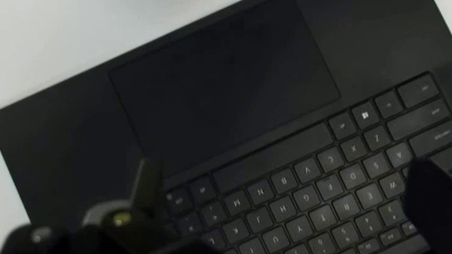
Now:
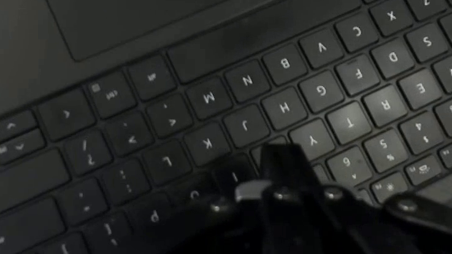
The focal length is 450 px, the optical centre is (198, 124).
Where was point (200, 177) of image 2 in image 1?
[231, 250]
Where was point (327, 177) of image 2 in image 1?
[308, 252]
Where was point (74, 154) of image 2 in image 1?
hidden
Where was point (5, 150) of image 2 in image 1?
hidden
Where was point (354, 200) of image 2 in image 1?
on the gripper
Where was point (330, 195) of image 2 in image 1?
on the gripper
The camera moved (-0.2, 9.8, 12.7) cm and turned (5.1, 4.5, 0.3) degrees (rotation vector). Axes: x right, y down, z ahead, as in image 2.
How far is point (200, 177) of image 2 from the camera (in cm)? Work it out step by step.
Match in image 1: (231, 250)
Lens distortion: small
Corrected for the turn = (231, 250) rotated by (-5.1, -4.5, -0.3) degrees = (197, 294)
Disparity in y = 294 - 177 = 117 px
Pixels from centre = 294 - 124 = 170 px
Depth = (focal length * move down - pixels from centre * move ahead) / disparity = (450 * 9.8 - 170 * 12.7) / 117 = (4410 - 2159) / 117 = 2251 / 117 = 19.2 cm
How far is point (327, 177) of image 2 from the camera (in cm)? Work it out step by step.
Match in image 1: (308, 252)
Lens distortion: small
Corrected for the turn = (308, 252) rotated by (-5.1, -4.5, -0.3) degrees = (275, 294)
Disparity in y = 294 - 177 = 117 px
Pixels from centre = 294 - 124 = 170 px
Depth = (focal length * move down - pixels from centre * move ahead) / disparity = (450 * 9.8 - 170 * 12.7) / 117 = (4410 - 2159) / 117 = 2251 / 117 = 19.2 cm
